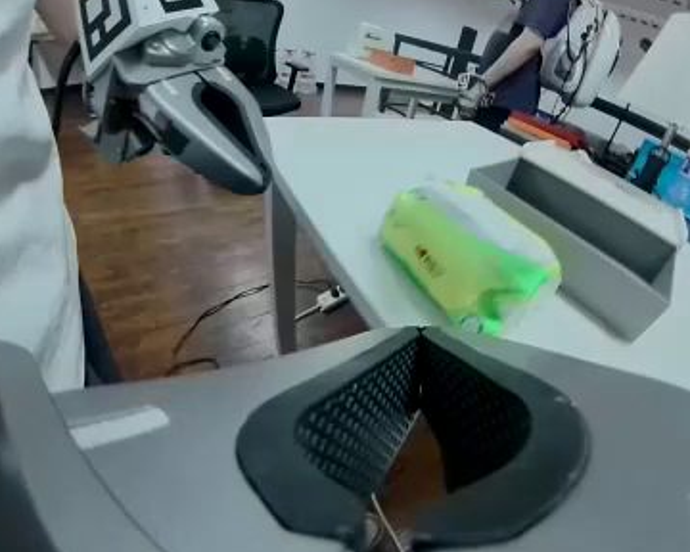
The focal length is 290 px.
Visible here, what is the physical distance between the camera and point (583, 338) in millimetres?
202

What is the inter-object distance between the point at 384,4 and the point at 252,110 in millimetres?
4662

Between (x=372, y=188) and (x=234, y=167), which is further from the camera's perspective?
(x=372, y=188)

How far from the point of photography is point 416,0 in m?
3.02

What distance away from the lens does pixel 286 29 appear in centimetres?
296.4

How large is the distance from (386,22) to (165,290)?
14.477 ft

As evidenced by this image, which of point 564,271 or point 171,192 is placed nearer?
point 564,271

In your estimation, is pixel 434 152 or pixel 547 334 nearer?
pixel 547 334

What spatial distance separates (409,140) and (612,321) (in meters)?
0.42

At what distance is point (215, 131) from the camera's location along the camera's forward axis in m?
0.17

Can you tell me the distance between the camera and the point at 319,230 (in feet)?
0.88

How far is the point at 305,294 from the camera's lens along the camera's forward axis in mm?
1200

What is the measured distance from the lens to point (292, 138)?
407 millimetres

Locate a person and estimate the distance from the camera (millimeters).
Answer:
(541, 18), 536 millimeters

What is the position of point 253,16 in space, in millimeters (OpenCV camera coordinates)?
(-717, -1620, 1436)

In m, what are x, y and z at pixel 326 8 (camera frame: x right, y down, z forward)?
(-0.463, -3.485, 2.880)

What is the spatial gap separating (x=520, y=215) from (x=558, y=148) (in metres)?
0.25

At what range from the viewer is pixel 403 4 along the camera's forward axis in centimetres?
302.7
